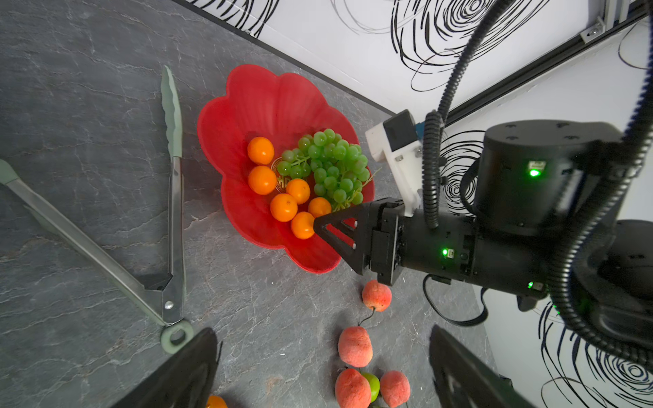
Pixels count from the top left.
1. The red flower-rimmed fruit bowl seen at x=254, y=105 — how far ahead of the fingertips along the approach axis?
0.251 m
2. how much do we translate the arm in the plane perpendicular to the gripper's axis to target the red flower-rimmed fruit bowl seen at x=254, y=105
0.085 m to the left / 0.065 m up
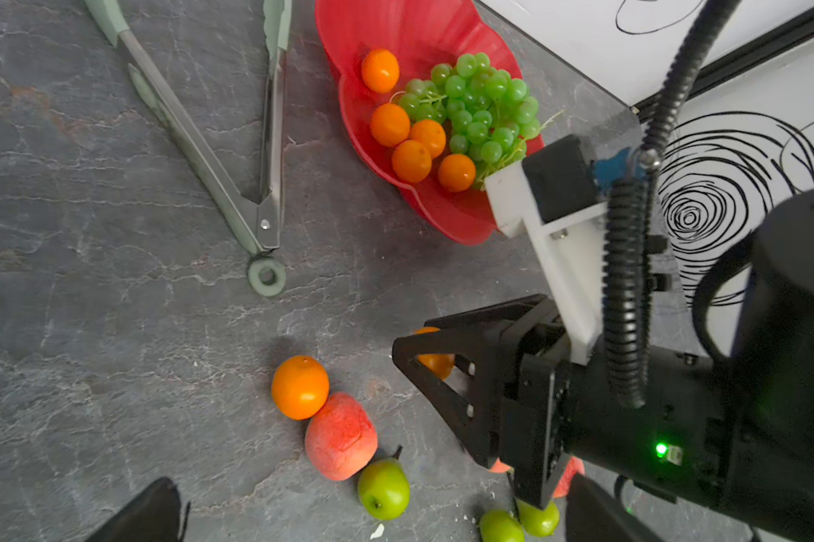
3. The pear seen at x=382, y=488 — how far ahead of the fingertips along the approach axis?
0.103 m
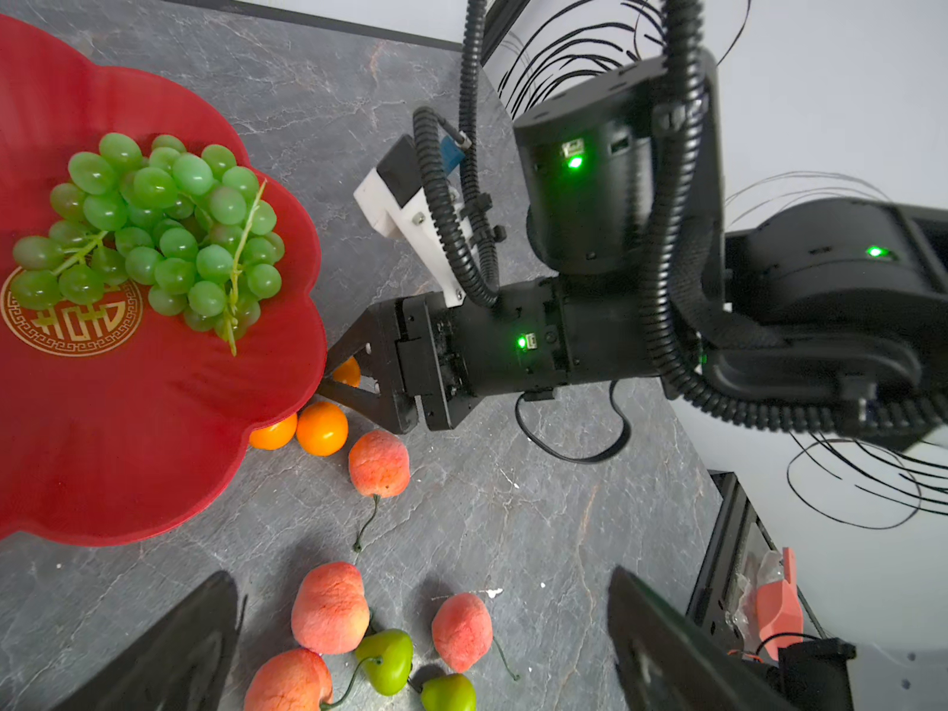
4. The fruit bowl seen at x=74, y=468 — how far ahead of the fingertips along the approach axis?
0.082 m
